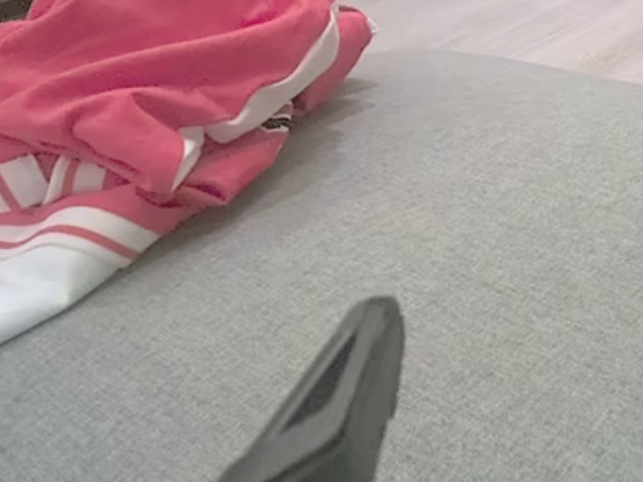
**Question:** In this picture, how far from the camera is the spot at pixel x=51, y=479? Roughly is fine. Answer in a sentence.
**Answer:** The spot at pixel x=51, y=479 appears at a camera distance of 25 centimetres.

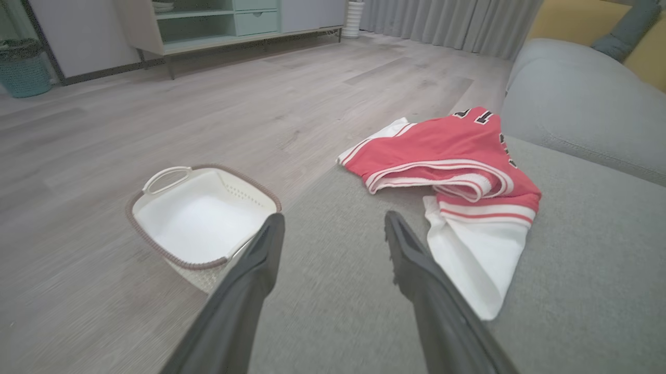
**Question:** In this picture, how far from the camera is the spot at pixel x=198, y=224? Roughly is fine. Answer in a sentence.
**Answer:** The spot at pixel x=198, y=224 appears at a camera distance of 59 centimetres.

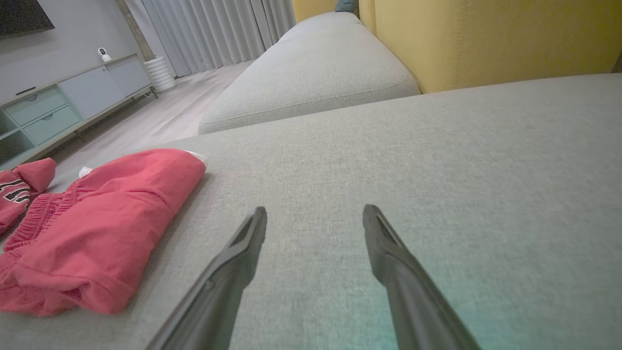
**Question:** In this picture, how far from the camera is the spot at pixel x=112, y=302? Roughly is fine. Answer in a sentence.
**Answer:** The spot at pixel x=112, y=302 appears at a camera distance of 15 centimetres.

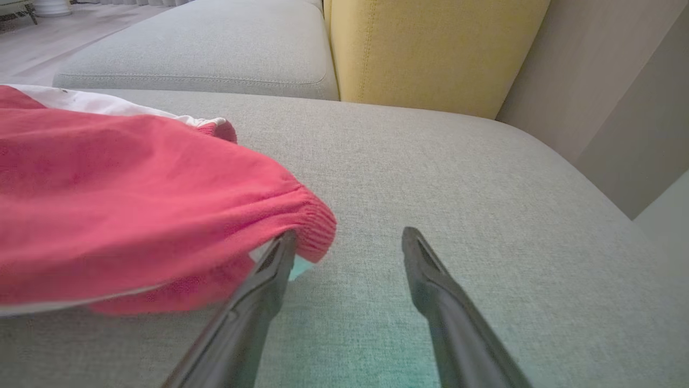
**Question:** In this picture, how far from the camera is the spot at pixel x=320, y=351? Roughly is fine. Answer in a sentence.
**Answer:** The spot at pixel x=320, y=351 appears at a camera distance of 13 centimetres.

